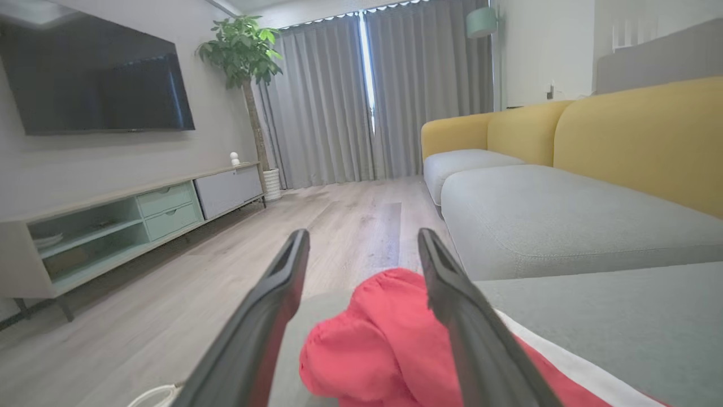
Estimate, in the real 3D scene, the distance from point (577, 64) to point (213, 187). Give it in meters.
~2.67 m.
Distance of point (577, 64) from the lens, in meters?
~1.66 m.
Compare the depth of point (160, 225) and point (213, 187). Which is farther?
Point (213, 187).
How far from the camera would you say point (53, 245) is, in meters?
~1.26 m.
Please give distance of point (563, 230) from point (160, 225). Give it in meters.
~2.06 m.
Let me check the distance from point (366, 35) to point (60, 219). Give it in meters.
~3.40 m.
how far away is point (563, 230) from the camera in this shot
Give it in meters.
~0.64 m.
